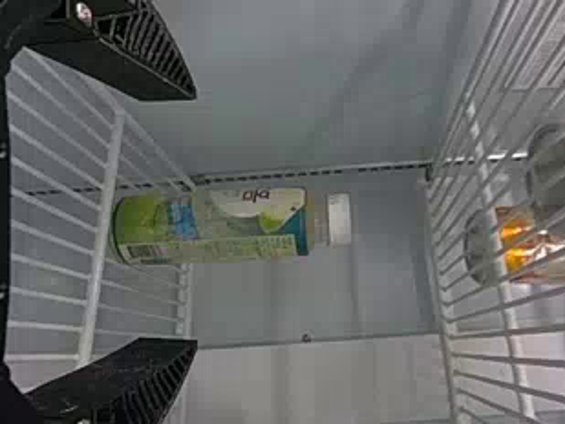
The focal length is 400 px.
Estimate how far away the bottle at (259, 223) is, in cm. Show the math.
Real span ≈ 17.4 cm
Edges: (111, 230), (349, 219)
Span in pixels = sqrt((349 - 111)^2 + (230 - 219)^2) = 238 px
Distance from the camera = focal length * real span / span in pixels = 400 * 17.4 / 238 = 29.2 cm
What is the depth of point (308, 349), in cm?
42.1
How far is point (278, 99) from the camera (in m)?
0.333
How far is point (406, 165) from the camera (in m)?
0.464
